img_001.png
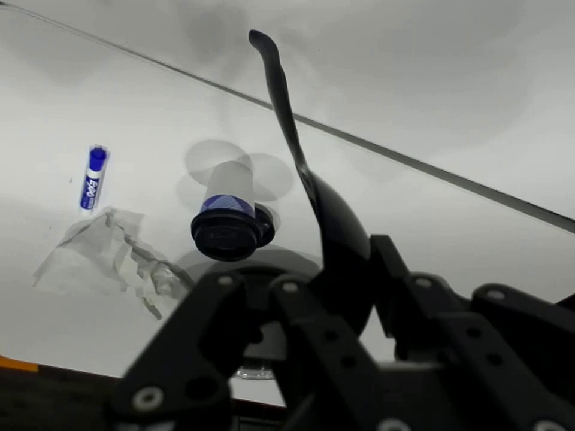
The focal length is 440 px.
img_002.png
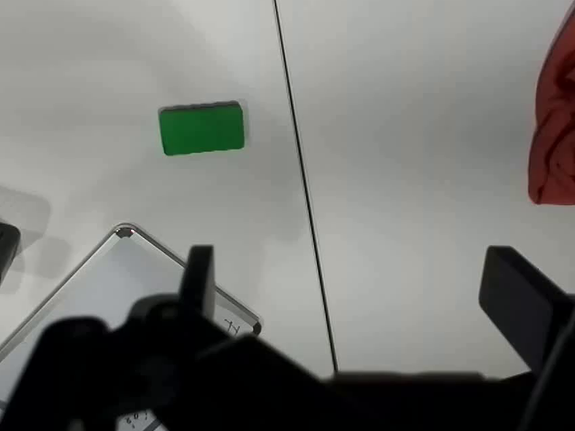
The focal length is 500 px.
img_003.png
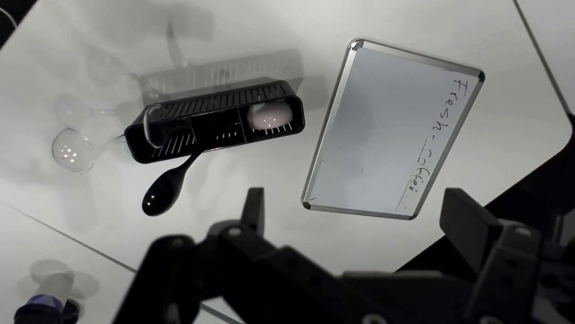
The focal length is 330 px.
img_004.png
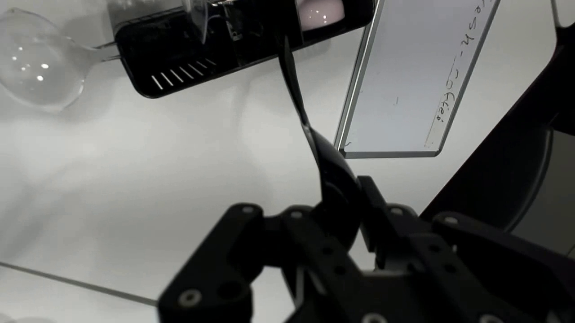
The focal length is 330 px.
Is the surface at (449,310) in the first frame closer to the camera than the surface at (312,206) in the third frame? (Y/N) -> Y.
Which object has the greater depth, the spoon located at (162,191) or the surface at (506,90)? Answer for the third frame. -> The surface at (506,90).
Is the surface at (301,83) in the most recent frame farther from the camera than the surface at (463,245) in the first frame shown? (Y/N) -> N.
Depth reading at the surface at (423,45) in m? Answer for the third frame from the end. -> 0.657m.
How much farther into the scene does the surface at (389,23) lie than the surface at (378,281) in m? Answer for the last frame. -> 0.435m.
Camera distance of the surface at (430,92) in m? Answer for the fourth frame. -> 0.633m.
